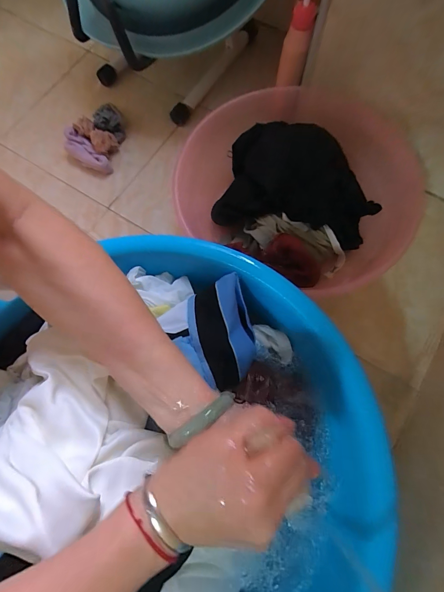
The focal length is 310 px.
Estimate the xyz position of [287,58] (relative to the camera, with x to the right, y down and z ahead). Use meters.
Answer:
(0.119, -0.434, 0.568)

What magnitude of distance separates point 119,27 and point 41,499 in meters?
0.63

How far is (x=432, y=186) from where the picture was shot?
55.5 cm

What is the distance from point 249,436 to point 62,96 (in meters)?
0.83

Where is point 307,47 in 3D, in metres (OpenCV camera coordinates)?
(0.148, -0.431, 0.539)

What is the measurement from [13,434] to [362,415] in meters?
0.34

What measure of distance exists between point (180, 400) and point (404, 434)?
370 mm

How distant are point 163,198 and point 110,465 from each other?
0.47 m

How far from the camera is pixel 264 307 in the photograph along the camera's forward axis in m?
0.39

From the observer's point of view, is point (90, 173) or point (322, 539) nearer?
point (322, 539)

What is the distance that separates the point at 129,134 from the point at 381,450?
671 mm

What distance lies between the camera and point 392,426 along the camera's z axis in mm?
469

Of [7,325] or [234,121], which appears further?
[234,121]

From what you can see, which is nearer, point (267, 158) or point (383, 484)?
point (383, 484)

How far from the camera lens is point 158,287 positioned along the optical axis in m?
0.39

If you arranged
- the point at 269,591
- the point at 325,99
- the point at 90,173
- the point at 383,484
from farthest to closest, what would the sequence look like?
the point at 90,173 → the point at 325,99 → the point at 269,591 → the point at 383,484

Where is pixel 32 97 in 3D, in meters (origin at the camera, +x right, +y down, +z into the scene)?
(-0.448, -0.469, 0.735)

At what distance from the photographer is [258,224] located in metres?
0.50

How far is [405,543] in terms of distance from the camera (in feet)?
1.07

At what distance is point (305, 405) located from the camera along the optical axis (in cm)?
38.4

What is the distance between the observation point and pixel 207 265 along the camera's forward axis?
0.38m

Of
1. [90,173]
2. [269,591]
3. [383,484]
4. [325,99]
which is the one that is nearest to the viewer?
[383,484]

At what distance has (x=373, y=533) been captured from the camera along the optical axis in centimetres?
28.3
